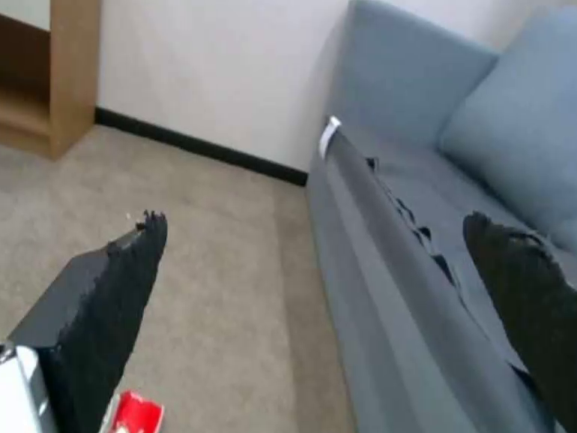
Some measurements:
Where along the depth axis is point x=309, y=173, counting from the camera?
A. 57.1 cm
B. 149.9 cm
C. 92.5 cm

B

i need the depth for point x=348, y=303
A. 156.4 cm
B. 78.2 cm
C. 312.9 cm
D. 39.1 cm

B

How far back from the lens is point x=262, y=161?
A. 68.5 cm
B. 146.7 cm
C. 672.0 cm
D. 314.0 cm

B

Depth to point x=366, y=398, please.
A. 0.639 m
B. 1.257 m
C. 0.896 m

A

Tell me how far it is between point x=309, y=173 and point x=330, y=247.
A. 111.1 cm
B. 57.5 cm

B

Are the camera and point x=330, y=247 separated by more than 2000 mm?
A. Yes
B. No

B

